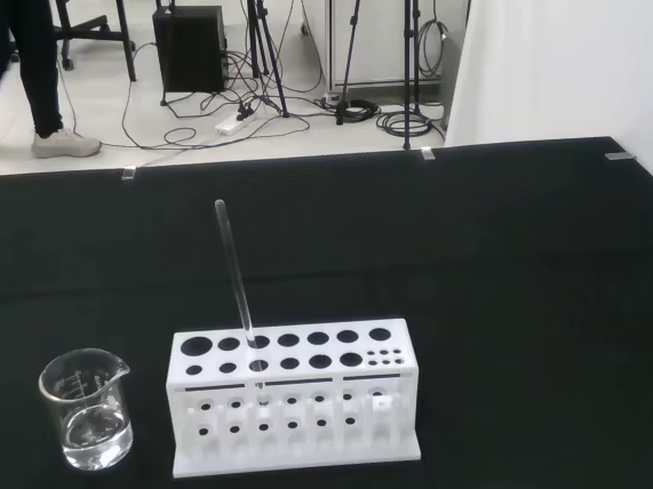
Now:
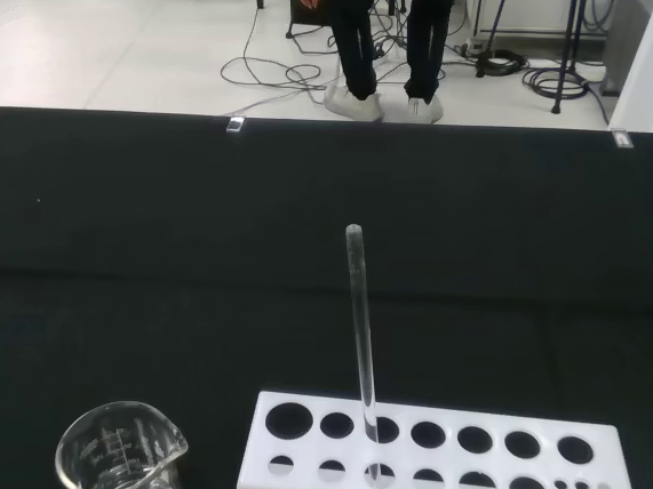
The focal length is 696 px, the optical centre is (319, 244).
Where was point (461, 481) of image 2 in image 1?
[310, 360]
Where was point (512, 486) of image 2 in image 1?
[341, 357]
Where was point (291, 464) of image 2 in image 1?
[200, 369]
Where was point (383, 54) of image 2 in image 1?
[252, 112]
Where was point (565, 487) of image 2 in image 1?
[373, 353]
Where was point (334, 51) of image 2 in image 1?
[207, 114]
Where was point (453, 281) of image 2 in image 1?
[309, 263]
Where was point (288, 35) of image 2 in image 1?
[163, 103]
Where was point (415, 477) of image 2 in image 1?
[281, 363]
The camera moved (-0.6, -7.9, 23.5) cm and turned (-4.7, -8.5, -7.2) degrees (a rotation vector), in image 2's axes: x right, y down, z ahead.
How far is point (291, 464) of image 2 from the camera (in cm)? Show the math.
Match in image 1: (200, 369)
Lens distortion: small
Corrected for the turn = (200, 369) rotated by (4.7, 8.5, 7.2) degrees = (294, 300)
Disparity in y = 300 - 464 = -164 px
Pixels from centre = 300 - 244 = 56 px
Depth = (focal length * move down - pixels from centre * move ahead) / disparity = (696 * (-7.9) - 56 * 23.5) / (-164) = (-5498.4 - 1316) / (-164) = -6814.4 / (-164) = 41.6 cm
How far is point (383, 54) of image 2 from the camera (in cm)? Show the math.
Match in image 1: (252, 112)
Lens distortion: small
Corrected for the turn = (252, 112) rotated by (4.7, 8.5, 7.2) degrees = (376, 51)
Disparity in x = 376 - 383 = -7 px, too small to triangulate
Depth by eye: about 281.8 cm
